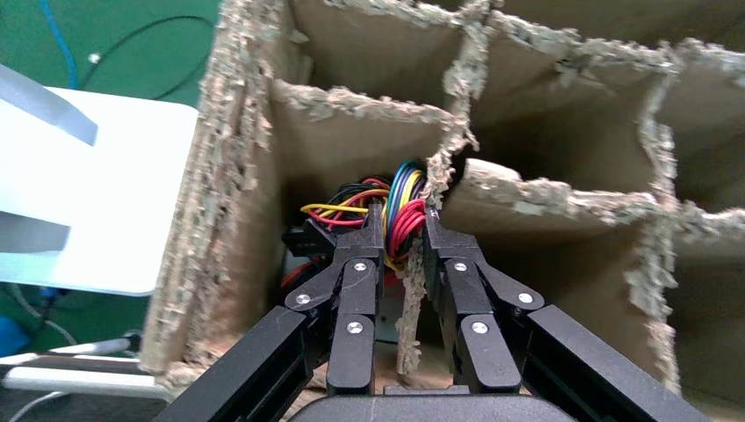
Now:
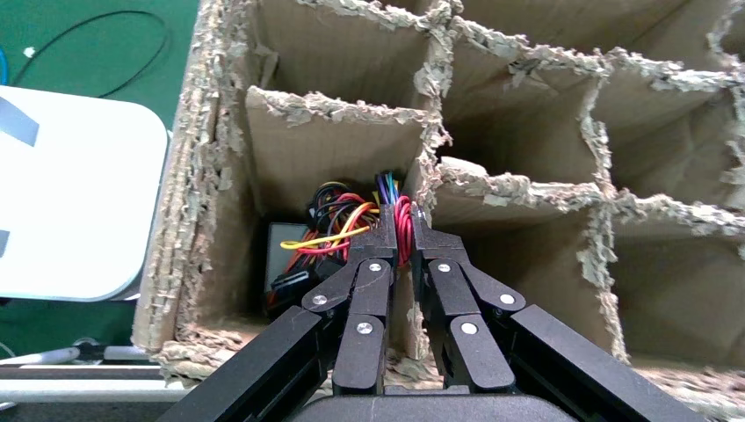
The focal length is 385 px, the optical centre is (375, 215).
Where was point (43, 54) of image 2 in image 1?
[107, 59]
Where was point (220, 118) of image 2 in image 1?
[245, 109]
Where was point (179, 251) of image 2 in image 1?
[192, 259]
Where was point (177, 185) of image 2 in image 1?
[194, 184]
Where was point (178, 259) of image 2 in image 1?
[191, 269]
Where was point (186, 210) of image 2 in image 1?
[202, 213]
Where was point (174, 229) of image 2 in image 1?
[188, 235]
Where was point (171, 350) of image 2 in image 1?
[178, 373]
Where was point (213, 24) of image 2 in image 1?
[242, 3]
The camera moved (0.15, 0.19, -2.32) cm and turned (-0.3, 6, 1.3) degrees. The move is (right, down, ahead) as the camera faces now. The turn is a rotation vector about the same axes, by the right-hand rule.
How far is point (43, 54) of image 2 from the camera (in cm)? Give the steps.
Same point in image 1: (107, 59)
Lens distortion: small
Corrected for the turn = (107, 59) rotated by (0.3, -6, -1.3) degrees = (38, 50)
Disparity in x = 38 - 43 = -5 px, too small to triangulate
Depth by eye ≈ 111.7 cm
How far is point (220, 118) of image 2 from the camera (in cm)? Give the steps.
Same point in image 1: (245, 109)
Lens distortion: small
Corrected for the turn = (245, 109) rotated by (0.3, -6, -1.3) degrees = (195, 106)
Disparity in x = 195 - 220 = -25 px
Pixels from centre = 195 - 375 = -180 px
Depth = (focal length · move right - pixels from centre · move ahead) / disparity = (385 · 0.15 - (-180) · (-2.32)) / (-25) = (57.75 - 417.6) / (-25) = -359.85 / (-25) = 14.4 cm
